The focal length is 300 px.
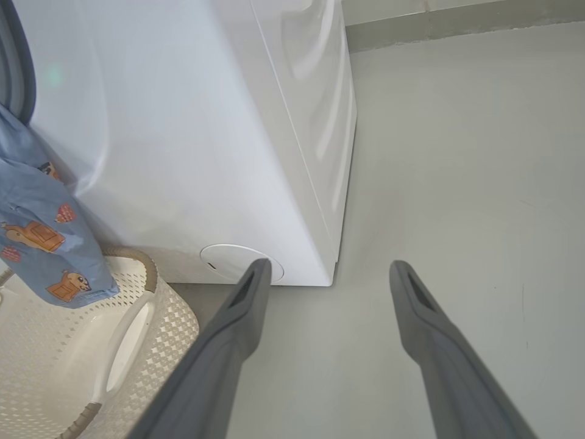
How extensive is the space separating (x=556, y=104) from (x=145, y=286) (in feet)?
2.263

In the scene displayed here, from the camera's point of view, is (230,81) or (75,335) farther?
(75,335)

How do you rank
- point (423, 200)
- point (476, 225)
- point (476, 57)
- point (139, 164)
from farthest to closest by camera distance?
point (476, 57) > point (423, 200) > point (476, 225) > point (139, 164)

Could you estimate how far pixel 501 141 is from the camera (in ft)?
1.501

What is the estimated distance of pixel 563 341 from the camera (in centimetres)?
27.3

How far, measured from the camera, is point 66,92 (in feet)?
0.770

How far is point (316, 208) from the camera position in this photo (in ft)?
1.015

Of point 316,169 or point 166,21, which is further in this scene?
point 316,169

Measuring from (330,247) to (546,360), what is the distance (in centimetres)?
25.4

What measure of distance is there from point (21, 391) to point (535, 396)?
63.9 centimetres

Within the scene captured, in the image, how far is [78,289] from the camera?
0.399m

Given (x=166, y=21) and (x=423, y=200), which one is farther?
(x=423, y=200)

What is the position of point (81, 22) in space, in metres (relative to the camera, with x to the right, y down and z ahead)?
(-0.120, -0.112, 0.174)

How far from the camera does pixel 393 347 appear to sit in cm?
32.9

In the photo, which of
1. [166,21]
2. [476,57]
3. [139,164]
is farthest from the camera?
[476,57]

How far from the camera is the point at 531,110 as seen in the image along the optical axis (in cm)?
47.7

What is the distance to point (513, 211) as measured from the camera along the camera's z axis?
0.377 meters

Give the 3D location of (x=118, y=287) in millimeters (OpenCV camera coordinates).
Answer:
(-234, 92, 423)

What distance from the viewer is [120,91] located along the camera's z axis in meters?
0.200

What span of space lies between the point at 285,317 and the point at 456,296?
0.713 feet

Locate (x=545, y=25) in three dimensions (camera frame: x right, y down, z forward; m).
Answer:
(0.590, -0.456, 0.608)

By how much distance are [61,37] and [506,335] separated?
464 millimetres

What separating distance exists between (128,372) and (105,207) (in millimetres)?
164
